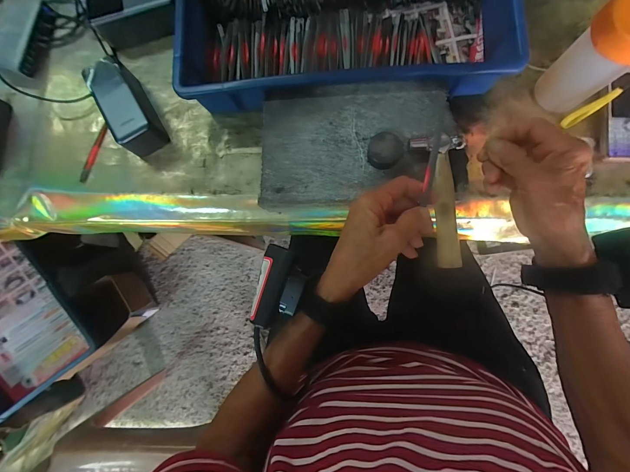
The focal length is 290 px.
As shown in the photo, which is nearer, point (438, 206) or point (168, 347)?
point (438, 206)

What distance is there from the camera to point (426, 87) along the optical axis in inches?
13.99

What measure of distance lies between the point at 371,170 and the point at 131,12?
400mm

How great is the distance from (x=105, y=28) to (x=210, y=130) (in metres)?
0.202

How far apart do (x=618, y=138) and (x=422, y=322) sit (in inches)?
13.80

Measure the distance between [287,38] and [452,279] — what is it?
1.421 feet

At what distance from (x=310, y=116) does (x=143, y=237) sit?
0.672 m

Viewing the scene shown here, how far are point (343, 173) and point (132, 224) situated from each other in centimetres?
33.1

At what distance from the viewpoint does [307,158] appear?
358 mm

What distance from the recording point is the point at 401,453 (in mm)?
203

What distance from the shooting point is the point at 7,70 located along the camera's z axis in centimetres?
43.5

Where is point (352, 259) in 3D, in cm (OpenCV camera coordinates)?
(3.1, 1.9, 24.1)

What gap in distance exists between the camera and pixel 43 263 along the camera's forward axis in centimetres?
72.8

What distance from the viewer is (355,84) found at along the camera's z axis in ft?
1.193

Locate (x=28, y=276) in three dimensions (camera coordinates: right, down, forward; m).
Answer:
(-0.746, 0.107, 0.762)

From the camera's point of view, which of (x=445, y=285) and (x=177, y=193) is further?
(x=445, y=285)

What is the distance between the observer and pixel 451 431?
21.7cm

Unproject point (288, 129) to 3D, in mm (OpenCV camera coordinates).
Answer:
(-33, -132, 363)

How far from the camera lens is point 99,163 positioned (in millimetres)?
430

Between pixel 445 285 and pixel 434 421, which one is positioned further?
pixel 445 285

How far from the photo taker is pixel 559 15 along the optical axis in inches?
16.12

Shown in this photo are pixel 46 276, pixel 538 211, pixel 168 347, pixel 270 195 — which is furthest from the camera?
pixel 168 347

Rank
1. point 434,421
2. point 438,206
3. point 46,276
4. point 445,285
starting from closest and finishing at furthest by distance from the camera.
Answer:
point 434,421 → point 438,206 → point 445,285 → point 46,276
